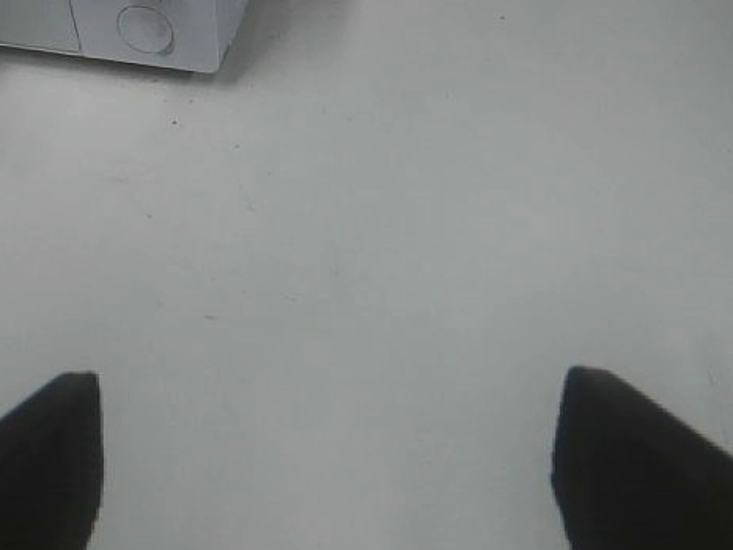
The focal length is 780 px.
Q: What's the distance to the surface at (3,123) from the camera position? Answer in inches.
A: ~19.5 inches
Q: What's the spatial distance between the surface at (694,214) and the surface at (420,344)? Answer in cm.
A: ~20.8 centimetres
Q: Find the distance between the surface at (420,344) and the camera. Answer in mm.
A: ~423 millimetres
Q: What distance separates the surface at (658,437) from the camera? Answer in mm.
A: ~98 millimetres
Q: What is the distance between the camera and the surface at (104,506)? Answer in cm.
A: ~35.6 centimetres
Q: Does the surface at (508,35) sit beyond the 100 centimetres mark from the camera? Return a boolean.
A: false
